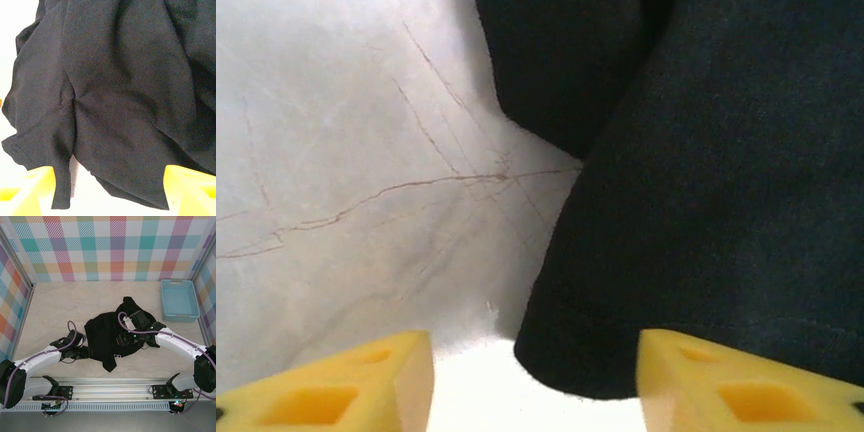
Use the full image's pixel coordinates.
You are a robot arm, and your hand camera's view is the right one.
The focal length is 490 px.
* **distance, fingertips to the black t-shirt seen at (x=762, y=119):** 6.0 cm
